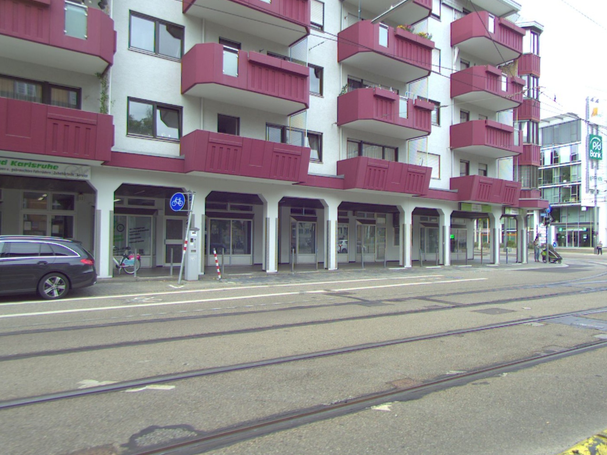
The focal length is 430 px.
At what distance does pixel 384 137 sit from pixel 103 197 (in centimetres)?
1343

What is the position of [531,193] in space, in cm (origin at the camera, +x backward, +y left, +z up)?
(-2835, -1426, 207)

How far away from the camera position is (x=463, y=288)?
12.5 metres

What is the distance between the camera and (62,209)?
1585cm

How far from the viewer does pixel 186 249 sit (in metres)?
13.9

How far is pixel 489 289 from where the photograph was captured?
483 inches

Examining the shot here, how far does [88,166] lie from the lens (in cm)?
1286

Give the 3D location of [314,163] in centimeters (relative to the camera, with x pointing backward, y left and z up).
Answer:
(-1848, -45, 265)

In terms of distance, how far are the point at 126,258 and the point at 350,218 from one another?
1422 centimetres

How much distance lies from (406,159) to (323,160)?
556 centimetres

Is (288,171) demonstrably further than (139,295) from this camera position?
Yes

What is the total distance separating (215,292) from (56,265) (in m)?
3.89

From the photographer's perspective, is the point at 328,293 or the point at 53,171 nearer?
the point at 328,293

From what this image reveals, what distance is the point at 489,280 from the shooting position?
48.9ft

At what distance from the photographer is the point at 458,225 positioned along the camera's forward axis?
3130cm

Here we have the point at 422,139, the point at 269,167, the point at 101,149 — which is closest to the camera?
the point at 101,149

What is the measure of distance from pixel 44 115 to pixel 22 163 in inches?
70.4

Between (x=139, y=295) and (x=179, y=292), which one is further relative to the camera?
(x=179, y=292)

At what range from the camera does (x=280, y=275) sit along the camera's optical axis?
51.2 feet

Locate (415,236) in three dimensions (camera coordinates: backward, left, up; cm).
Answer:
(-2886, -730, -58)

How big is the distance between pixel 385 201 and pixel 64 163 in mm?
14548

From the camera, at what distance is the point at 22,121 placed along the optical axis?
10.6 m

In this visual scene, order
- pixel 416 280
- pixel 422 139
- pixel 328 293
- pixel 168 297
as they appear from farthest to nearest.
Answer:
pixel 422 139 > pixel 416 280 > pixel 328 293 > pixel 168 297
